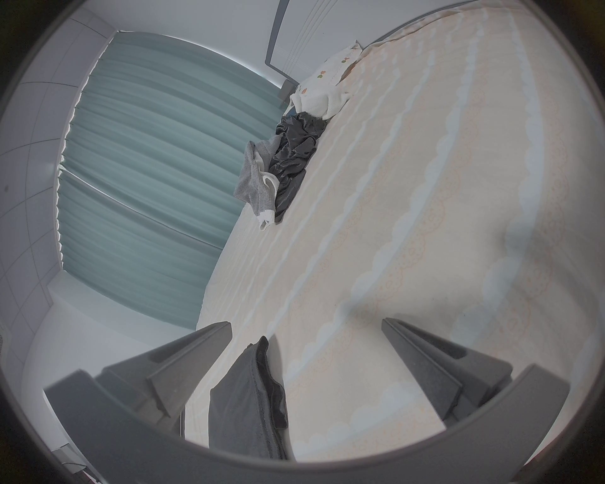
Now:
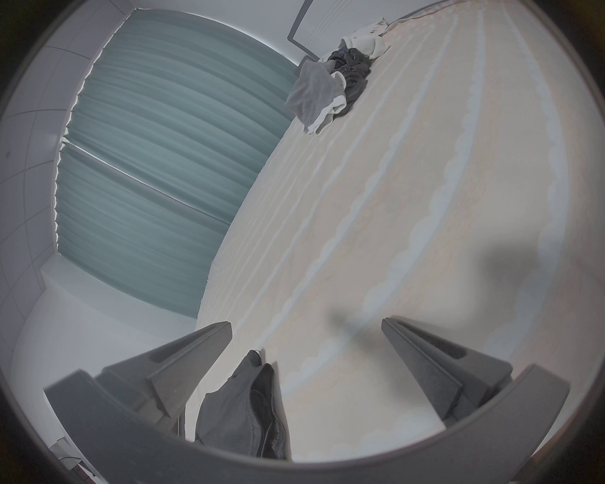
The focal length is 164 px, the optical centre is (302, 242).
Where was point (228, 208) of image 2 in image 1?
[218, 233]
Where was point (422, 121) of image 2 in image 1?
[282, 329]
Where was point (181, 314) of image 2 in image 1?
[181, 326]
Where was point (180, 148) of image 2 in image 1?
[169, 178]
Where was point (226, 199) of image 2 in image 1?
[215, 226]
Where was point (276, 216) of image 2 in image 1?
[230, 306]
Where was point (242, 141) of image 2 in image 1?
[228, 171]
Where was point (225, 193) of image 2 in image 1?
[215, 220]
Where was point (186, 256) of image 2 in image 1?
[182, 276]
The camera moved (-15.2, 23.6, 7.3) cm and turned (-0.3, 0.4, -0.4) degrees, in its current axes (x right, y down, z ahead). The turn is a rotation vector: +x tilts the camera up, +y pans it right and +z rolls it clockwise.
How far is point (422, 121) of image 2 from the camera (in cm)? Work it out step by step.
In image 1: (282, 329)
Lens distortion: too large to triangulate
Depth ≈ 12.1 cm
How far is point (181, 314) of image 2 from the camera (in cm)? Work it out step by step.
In image 1: (181, 326)
Lens distortion: too large to triangulate
Depth ≈ 193.4 cm
